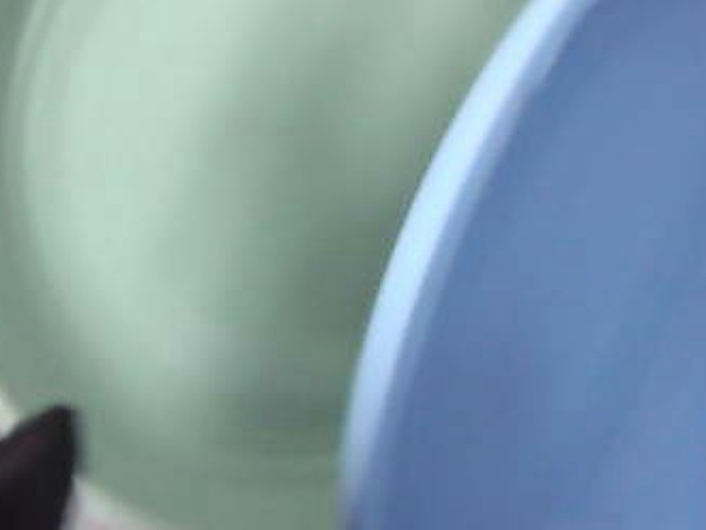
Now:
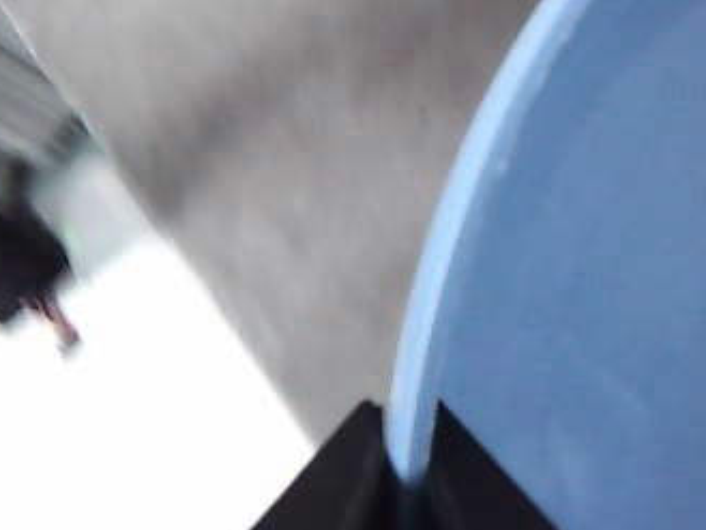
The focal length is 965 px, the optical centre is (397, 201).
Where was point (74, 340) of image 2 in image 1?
out of view
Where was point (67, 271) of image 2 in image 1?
out of view
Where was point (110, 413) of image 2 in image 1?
out of view
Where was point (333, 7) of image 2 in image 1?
out of view
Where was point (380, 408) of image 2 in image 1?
on the gripper
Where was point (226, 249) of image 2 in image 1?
out of view
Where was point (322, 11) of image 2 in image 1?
out of view
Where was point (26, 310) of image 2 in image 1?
out of view
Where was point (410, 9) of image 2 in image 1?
out of view
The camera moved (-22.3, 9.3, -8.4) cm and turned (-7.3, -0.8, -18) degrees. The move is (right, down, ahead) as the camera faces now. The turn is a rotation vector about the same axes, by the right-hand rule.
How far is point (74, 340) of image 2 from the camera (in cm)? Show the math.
Match in image 1: out of view, so can't triangulate
Depth by eye ≈ 56.3 cm
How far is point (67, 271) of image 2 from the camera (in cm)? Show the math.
Match in image 1: out of view, so can't triangulate
Depth by eye ≈ 58.9 cm
